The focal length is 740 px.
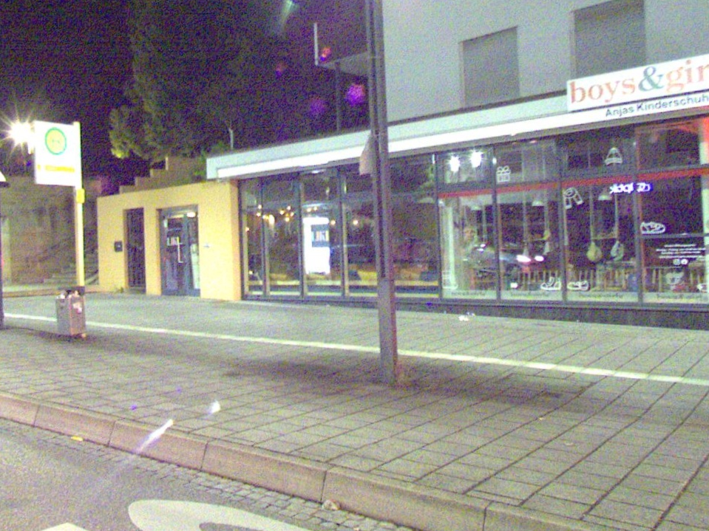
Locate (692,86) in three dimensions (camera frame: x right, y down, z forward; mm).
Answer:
(4381, -2328, 10608)

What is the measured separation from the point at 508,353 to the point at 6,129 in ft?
183

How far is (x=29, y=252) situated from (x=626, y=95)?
18.3 metres

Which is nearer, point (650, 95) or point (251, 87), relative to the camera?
point (650, 95)

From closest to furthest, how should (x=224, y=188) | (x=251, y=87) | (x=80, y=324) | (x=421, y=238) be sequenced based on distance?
1. (x=80, y=324)
2. (x=224, y=188)
3. (x=421, y=238)
4. (x=251, y=87)

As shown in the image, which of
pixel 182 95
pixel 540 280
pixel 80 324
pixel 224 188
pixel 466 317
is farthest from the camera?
pixel 182 95

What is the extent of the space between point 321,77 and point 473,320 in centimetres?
1750

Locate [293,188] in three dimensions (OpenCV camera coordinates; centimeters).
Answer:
(-151, -184, 1813)

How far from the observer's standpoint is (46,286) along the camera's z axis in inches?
848

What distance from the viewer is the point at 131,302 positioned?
16915 mm

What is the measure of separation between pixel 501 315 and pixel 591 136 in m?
3.16

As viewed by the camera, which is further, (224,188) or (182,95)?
(182,95)

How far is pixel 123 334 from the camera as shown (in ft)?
37.5

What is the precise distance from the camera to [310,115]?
25155 mm

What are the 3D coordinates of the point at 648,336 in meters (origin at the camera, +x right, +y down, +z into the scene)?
(3.76, 0.89, 10.59)

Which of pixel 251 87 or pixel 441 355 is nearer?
pixel 441 355

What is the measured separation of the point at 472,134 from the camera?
1260cm

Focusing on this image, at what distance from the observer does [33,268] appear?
2257 cm

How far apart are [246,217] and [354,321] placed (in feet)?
17.4

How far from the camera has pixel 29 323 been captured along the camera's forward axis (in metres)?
12.9

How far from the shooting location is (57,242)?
915 inches

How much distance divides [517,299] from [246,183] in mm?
6891

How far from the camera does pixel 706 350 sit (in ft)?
31.5
